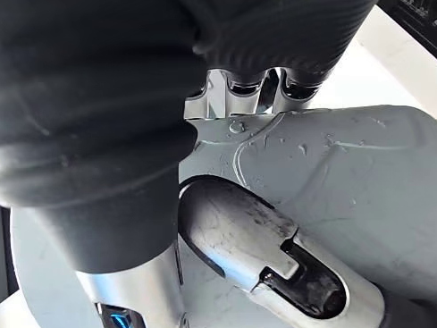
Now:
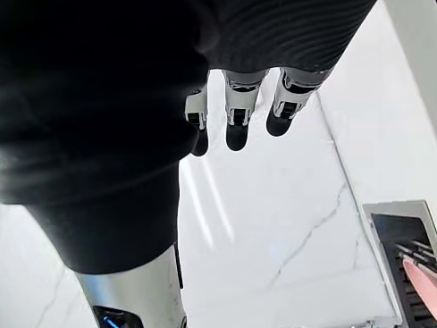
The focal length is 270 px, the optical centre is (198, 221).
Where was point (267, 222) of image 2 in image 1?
hidden
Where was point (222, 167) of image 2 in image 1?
hidden
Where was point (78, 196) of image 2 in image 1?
on the gripper
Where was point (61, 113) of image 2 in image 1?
on the gripper
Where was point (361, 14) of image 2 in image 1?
on the gripper
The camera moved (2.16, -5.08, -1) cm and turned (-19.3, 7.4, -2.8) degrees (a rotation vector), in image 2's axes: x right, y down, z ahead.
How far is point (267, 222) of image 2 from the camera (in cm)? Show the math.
In image 1: hidden, so can't triangulate
Estimated depth ≈ 81.2 cm
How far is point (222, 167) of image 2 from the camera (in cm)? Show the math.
In image 1: hidden, so can't triangulate
Estimated depth ≈ 85.6 cm
